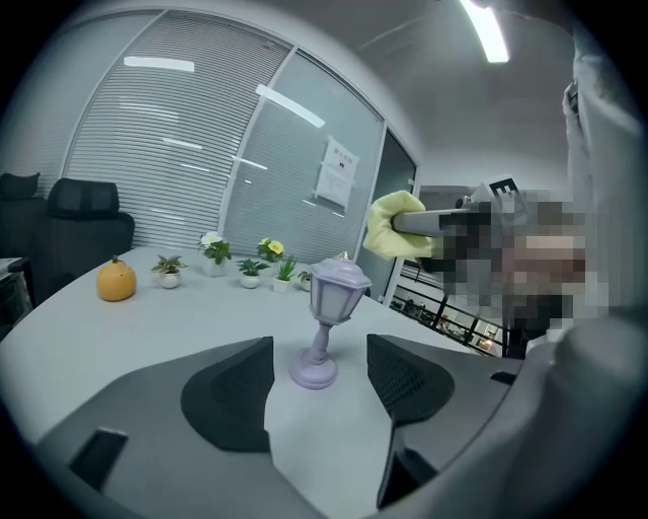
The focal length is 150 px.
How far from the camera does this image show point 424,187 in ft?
6.661

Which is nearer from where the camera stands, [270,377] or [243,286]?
[270,377]

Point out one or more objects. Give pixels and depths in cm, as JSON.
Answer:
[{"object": "lamp", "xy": [330, 315], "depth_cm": 17.6}, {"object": "cloth", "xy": [392, 224], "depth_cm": 20.8}]

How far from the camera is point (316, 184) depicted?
1047 mm

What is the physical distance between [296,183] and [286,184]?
75mm

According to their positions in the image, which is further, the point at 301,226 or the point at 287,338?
the point at 301,226

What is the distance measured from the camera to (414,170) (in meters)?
1.930

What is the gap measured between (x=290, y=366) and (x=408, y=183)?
256.0cm

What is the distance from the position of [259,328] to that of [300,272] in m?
0.569

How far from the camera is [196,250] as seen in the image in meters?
0.690

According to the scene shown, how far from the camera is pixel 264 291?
473 millimetres

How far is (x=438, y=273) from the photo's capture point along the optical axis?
0.620 ft

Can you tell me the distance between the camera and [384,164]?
6.184 ft

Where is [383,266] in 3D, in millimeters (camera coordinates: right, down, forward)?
(896, 80, 2239)

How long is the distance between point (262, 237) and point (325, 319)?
0.869 meters

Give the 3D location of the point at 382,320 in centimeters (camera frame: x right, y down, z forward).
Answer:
(19.1, 19.8, 46.8)

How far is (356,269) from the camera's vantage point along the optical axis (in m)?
0.180

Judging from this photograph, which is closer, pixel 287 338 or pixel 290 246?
pixel 287 338
